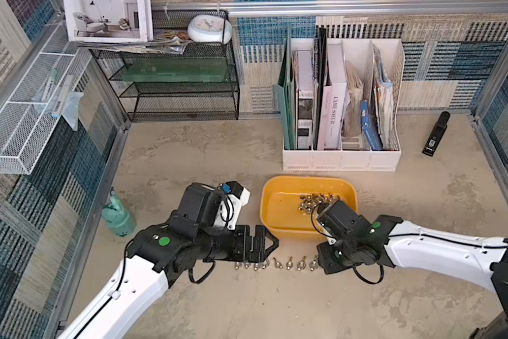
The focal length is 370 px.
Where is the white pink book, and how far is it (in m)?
(332, 116), 1.015 m
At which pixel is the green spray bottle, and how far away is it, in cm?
(122, 222), 92.8 cm
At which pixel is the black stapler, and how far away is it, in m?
(437, 136), 1.121 m
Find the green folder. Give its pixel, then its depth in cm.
(286, 84), 85.6 cm
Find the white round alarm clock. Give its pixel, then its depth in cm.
(203, 28), 90.9 cm
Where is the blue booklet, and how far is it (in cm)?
(370, 130), 98.8 cm
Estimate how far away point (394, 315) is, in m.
0.841
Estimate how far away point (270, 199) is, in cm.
102.4
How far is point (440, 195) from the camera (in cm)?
105.3
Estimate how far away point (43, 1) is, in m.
0.884
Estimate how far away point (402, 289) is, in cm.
88.0
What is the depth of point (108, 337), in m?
0.448
